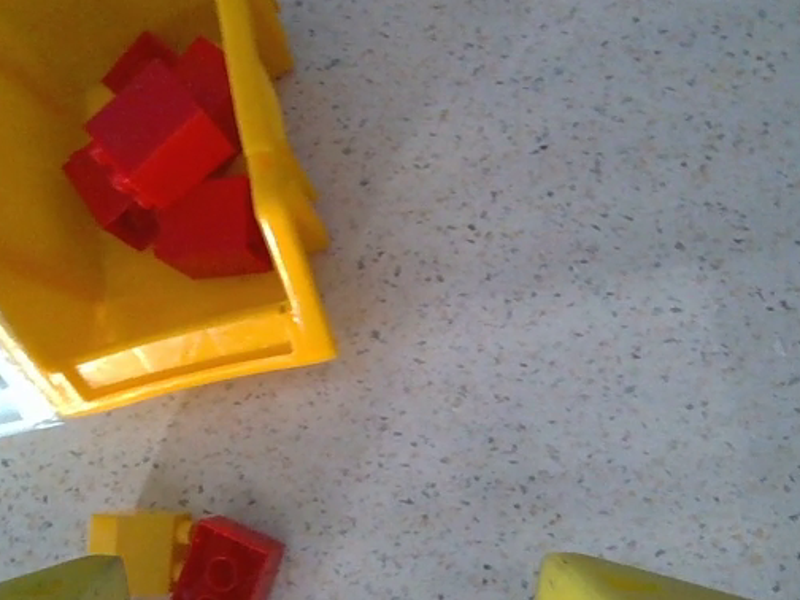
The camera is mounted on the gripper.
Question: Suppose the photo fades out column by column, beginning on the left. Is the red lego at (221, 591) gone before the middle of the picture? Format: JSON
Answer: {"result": "yes"}

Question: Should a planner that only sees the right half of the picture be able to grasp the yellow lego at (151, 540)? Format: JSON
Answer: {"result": "no"}

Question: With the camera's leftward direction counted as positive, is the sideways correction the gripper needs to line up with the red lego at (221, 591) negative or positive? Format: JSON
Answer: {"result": "positive"}

